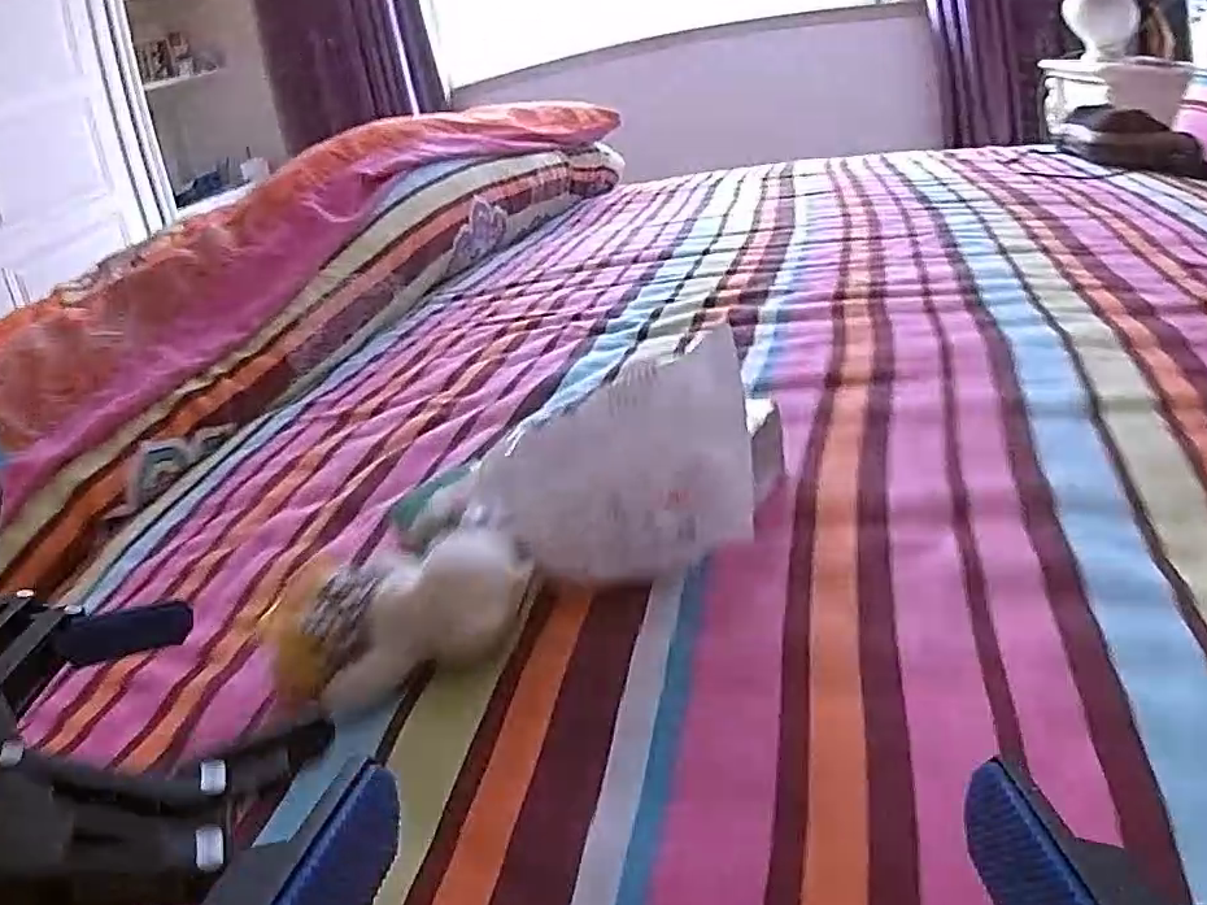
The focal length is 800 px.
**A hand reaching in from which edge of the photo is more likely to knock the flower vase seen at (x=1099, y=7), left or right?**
right

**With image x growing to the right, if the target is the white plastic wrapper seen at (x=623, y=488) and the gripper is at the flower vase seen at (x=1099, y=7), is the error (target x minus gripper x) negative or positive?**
negative

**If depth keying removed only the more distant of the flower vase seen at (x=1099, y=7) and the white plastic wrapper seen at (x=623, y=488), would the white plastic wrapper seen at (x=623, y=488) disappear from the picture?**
no

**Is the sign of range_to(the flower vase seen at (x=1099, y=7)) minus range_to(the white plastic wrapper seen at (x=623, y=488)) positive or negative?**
positive

